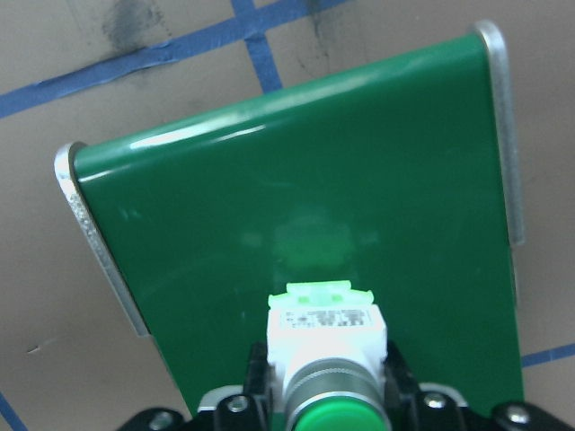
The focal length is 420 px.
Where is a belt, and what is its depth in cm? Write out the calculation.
Position in the image: (359, 180)
Opposite edges: (131, 321), (520, 205)
Span in the image = √((520 - 131)² + (321 - 205)²) = 406 px
True span ≈ 15.9 cm
Depth = focal length · true span / span in the image = 420 · 15.9 / 406 = 16.4 cm
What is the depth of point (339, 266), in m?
0.164
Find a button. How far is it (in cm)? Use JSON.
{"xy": [327, 346], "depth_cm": 12.9}
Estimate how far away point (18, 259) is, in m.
0.241
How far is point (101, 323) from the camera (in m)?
0.257
